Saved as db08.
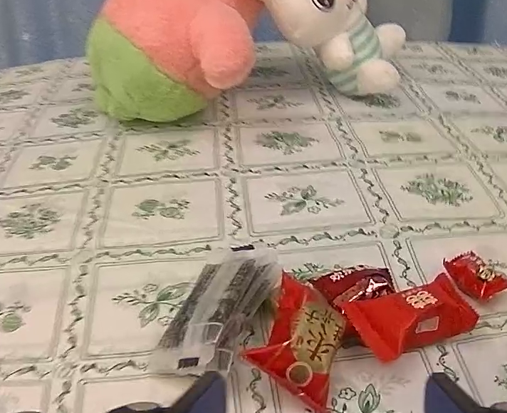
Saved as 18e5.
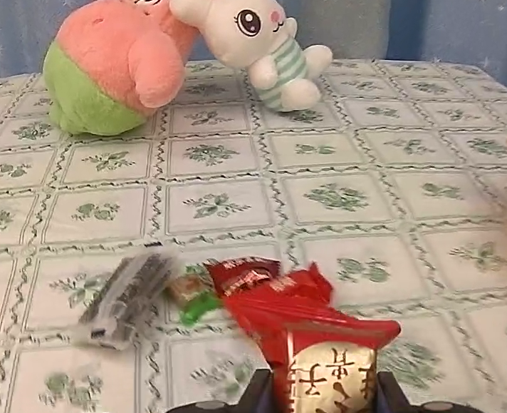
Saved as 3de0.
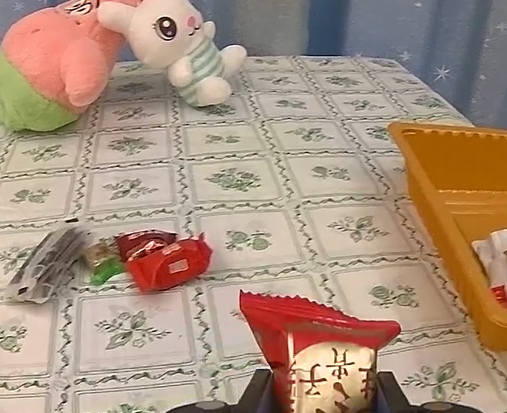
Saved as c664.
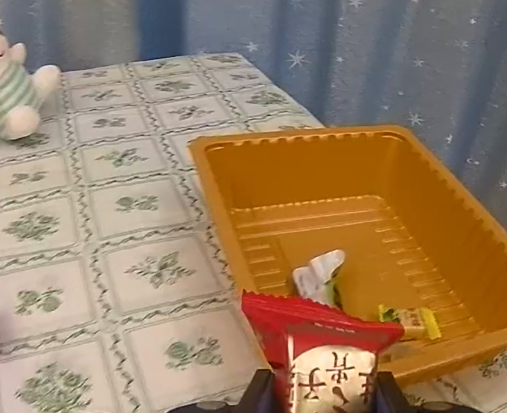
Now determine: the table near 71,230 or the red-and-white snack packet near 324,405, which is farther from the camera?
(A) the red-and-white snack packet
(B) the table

B

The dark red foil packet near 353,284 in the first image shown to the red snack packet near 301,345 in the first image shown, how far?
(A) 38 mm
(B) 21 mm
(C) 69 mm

C

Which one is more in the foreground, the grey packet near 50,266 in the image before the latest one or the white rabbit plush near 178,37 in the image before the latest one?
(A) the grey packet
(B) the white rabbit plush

A

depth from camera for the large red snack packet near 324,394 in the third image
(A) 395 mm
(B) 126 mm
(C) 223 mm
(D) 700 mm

B

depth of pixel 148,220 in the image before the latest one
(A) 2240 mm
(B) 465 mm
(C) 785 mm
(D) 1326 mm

B

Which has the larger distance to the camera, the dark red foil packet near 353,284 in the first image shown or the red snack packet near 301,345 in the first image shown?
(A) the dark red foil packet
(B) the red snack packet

A

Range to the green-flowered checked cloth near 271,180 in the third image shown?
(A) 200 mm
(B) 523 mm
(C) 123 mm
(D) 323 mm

B

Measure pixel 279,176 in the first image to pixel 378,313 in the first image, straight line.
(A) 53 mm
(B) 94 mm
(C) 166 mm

C

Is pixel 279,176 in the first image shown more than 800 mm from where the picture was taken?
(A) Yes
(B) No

B

